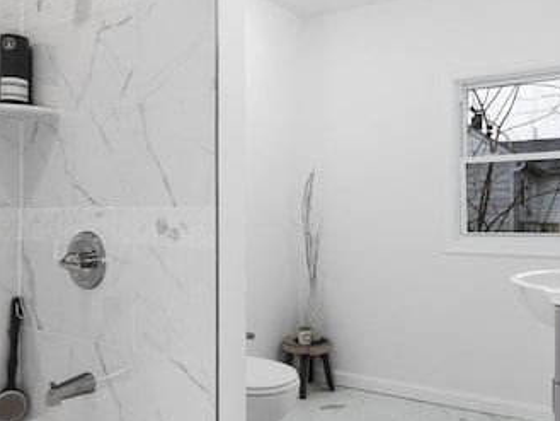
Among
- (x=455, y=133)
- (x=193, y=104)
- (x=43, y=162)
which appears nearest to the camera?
(x=193, y=104)

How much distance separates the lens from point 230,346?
1.37m

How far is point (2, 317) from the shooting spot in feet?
5.70

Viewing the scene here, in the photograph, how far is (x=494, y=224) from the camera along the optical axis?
327cm

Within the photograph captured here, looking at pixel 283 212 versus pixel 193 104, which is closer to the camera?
pixel 193 104

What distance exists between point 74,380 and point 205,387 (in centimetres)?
41

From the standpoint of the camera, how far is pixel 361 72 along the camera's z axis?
11.8ft

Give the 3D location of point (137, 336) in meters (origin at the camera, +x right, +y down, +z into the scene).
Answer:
(-0.38, 0.34, 1.49)

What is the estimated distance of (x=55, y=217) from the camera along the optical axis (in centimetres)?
169

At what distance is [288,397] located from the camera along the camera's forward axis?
2.19m

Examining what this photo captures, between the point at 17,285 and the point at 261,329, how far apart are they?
1.84 m

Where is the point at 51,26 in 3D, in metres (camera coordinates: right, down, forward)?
(-0.70, -0.57, 1.70)

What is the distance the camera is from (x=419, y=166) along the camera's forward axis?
337 centimetres

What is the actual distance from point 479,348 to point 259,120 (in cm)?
192

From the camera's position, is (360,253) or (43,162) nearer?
(43,162)

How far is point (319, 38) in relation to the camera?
12.4ft

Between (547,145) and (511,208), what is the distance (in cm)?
43

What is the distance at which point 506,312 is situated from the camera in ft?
10.0

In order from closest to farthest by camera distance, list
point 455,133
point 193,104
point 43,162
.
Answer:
point 193,104 → point 43,162 → point 455,133

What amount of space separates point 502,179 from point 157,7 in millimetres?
2506

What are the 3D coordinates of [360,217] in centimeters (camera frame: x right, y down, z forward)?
(54, 5, 360)

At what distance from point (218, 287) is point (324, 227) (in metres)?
2.43

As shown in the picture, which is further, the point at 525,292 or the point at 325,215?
the point at 325,215
